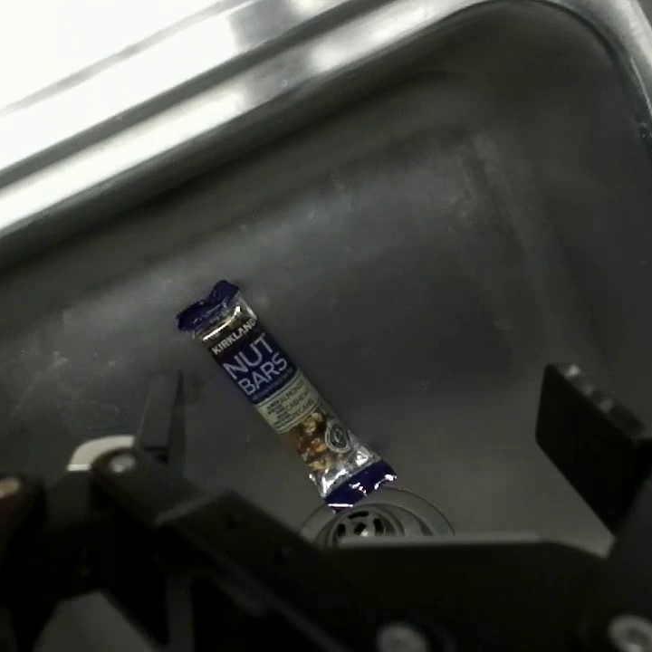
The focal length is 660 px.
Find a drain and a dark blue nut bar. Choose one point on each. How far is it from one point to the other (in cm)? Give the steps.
Drain: pixel (394, 512), depth ≈ 43.0 cm
Dark blue nut bar: pixel (349, 472), depth ≈ 40.9 cm
Gap in the image plane ≈ 4.5 cm
Depth gap = 43.0 − 40.9 = 2.1 cm
Total distance = √(gap in the image plane² + depth gap²) = √(4.5² + 2.1²) = 5.0 cm
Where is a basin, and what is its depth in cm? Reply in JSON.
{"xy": [437, 218], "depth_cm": 39.1}
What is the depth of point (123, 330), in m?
0.398
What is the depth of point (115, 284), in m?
0.391
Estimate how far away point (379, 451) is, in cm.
41.8
